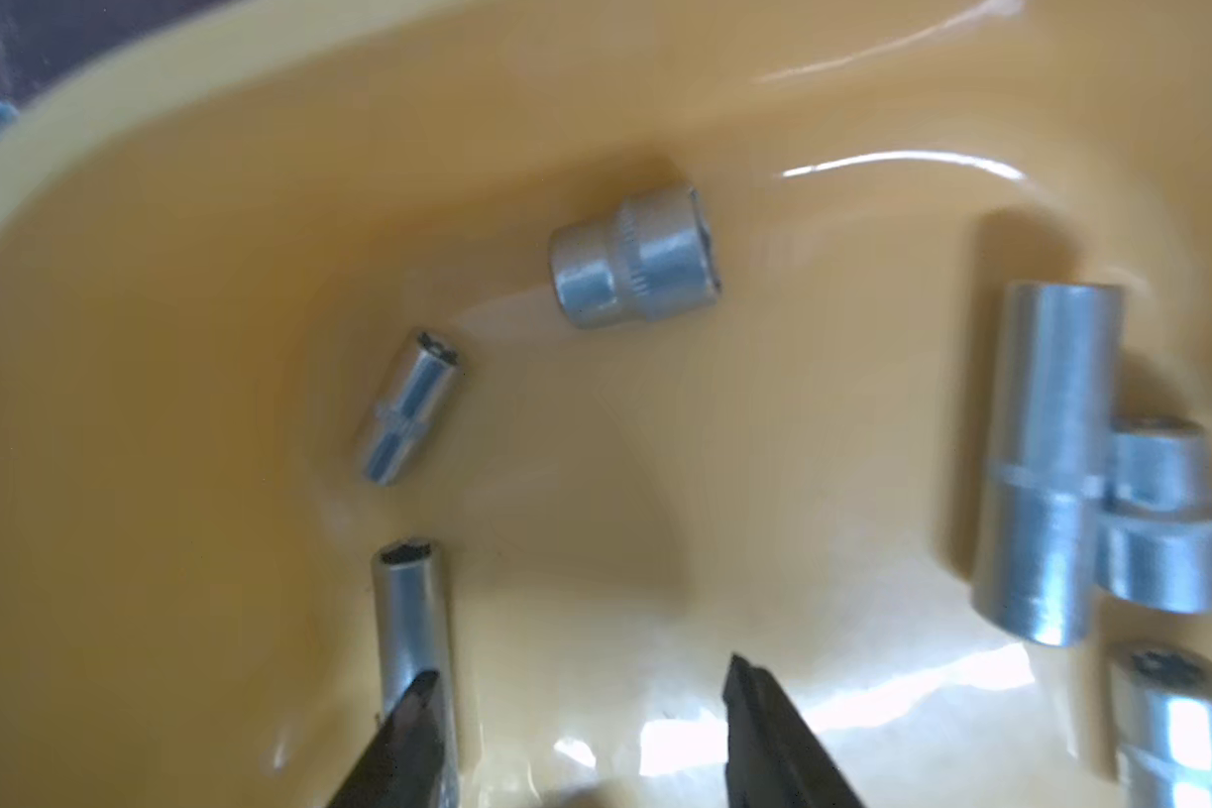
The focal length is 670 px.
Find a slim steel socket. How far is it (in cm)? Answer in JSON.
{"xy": [1049, 427], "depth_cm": 9.3}
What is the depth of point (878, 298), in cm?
10.6
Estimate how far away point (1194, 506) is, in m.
0.091
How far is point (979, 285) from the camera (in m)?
0.103
